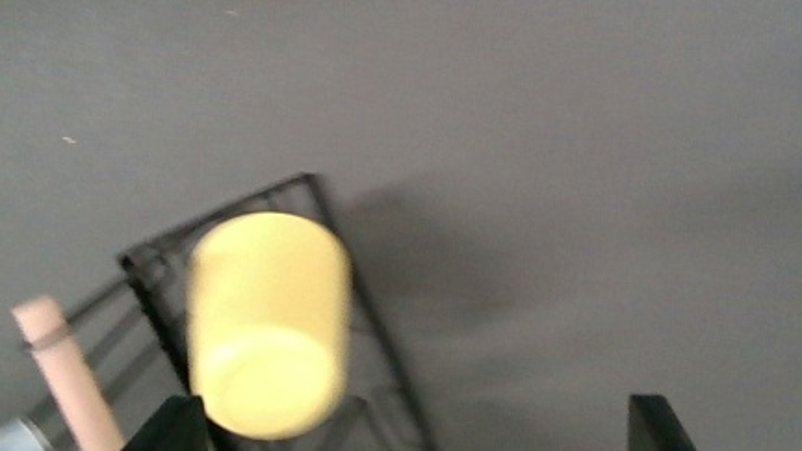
### Need the yellow cup's length. Report lengths in centimeters.
10.5 centimetres

### What's the camera's distance to the yellow cup (centimeters)?
31.5 centimetres

### Please work out how wide the yellow cup is. Report lengths in centimeters.
6.6 centimetres

